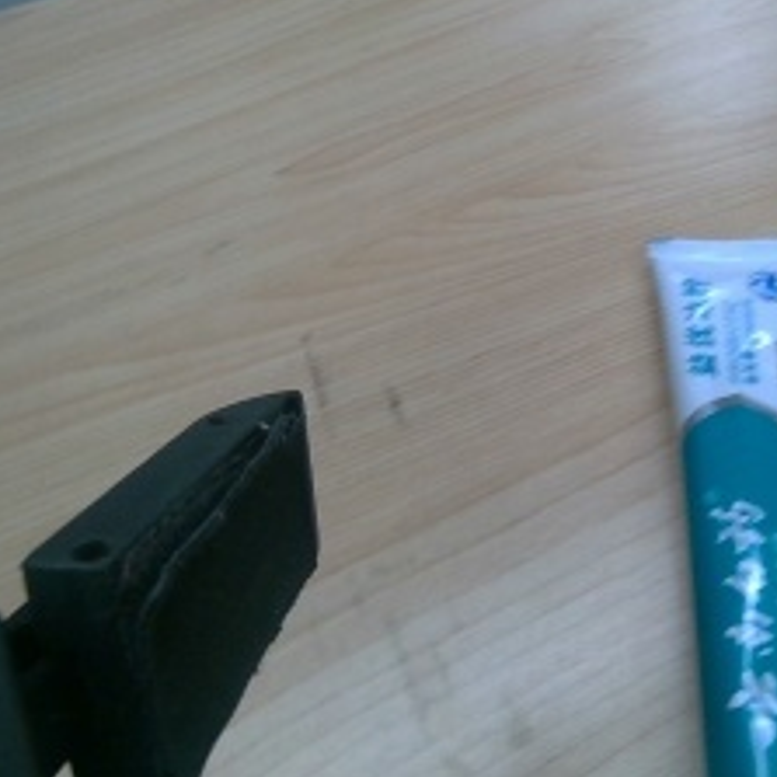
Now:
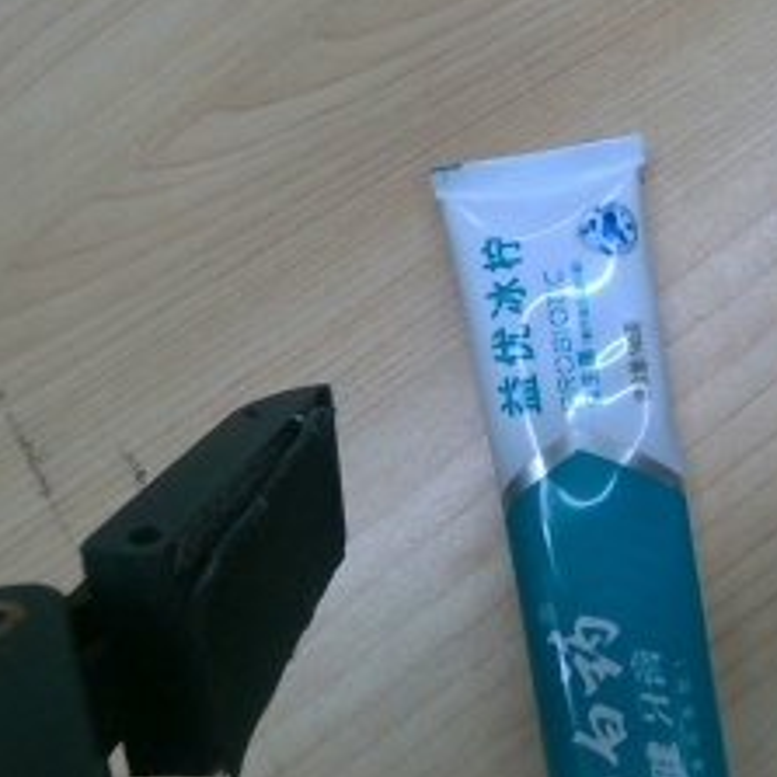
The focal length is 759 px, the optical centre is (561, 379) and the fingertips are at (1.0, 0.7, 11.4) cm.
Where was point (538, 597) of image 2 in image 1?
[703, 487]
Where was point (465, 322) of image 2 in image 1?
[661, 329]
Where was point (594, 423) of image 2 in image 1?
[752, 392]
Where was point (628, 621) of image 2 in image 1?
[772, 512]
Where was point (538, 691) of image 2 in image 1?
[695, 555]
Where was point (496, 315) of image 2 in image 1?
[689, 319]
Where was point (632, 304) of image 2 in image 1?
out of view
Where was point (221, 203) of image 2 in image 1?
[492, 247]
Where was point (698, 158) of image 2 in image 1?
out of view
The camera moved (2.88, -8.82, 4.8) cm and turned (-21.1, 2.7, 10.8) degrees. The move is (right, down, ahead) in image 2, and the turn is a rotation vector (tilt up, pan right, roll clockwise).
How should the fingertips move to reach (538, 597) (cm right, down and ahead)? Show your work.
Same point in image 1: (703, 487)
Lens distortion: small
Corrected for the turn = (703, 487) rotated by (21.1, -2.7, -10.8) degrees = (660, 180)
Parallax in y = 180 - 597 = -417 px
Pixels from centre = 180 - 379 = -199 px
Depth = (focal length * move down - pixels from centre * move ahead) / parallax = (759 * (-8.82) - (-199) * 4.8) / (-417) = (-6694.38 - (-955.2)) / (-417) = -5739.18 / (-417) = 13.8 cm
Right of the camera = (x - centre x) * depth / focal length = (538 - 561) * 13.8 / 759 = -0.4 cm
Down from the camera = (y - centre y) * depth / focal length = (597 - 379) * 13.8 / 759 = 4.0 cm
From the fingertips = (right, down, depth) - fingertips = (-0.4, 4.0, 13.8) - (1.0, 0.7, 11.4) = (-1.4, 3.3, 2.4) cm
Between the fingers? no
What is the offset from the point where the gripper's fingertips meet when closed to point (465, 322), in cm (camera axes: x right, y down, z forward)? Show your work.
Same point in image 1: (661, 329)
Lens distortion: small
Corrected for the turn = (661, 329) rotated by (21.1, -2.7, -10.8) degrees = (593, 13)
Parallax in y = 13 - 322 = -309 px
Pixels from centre = 13 - 379 = -366 px
Depth = (focal length * move down - pixels from centre * move ahead) / parallax = (759 * (-8.82) - (-366) * 4.8) / (-309) = (-6694.38 - (-1756.8)) / (-309) = -4937.58 / (-309) = 16.0 cm
Right of the camera = (x - centre x) * depth / focal length = (465 - 561) * 16.0 / 759 = -2.0 cm
Down from the camera = (y - centre y) * depth / focal length = (322 - 379) * 16.0 / 759 = -1.2 cm
From the fingertips = (right, down, depth) - fingertips = (-2.0, -1.2, 16.0) - (1.0, 0.7, 11.4) = (-3.0, -1.9, 4.6) cm
Between the fingers? no
